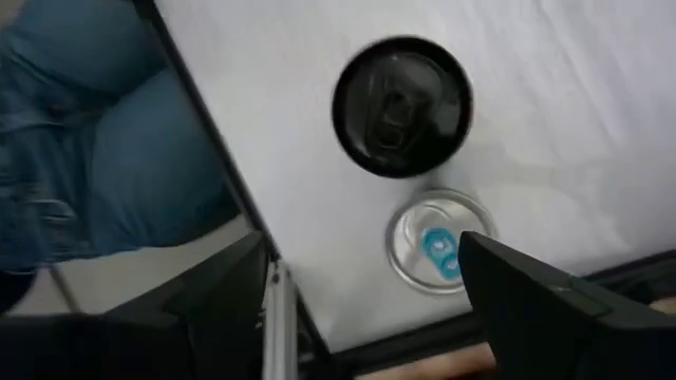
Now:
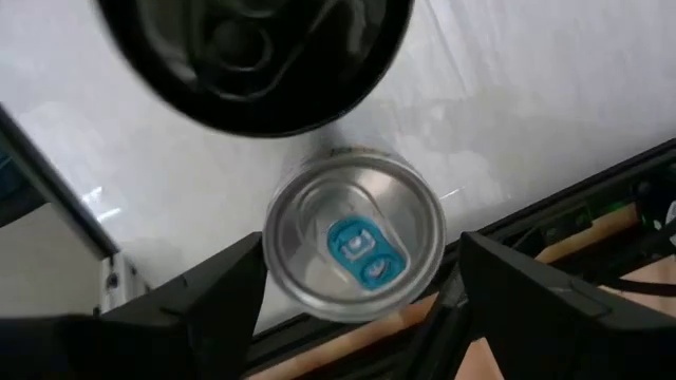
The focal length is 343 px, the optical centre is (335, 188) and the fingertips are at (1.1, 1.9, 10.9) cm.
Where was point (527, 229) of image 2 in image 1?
[628, 279]
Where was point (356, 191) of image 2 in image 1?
[442, 214]
